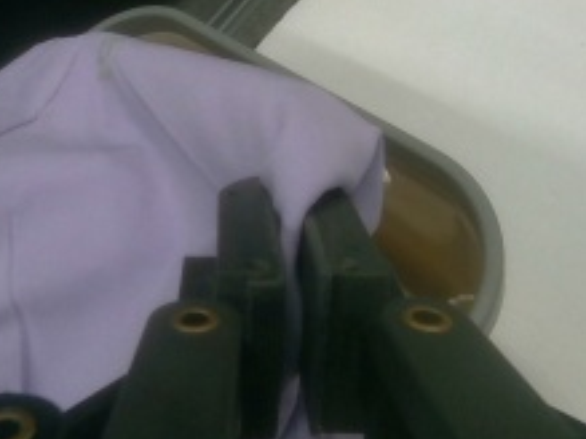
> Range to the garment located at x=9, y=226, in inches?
6.6in
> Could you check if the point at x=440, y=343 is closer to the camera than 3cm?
no
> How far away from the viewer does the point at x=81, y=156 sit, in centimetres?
17.3cm
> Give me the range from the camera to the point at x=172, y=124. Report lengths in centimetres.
16.1cm
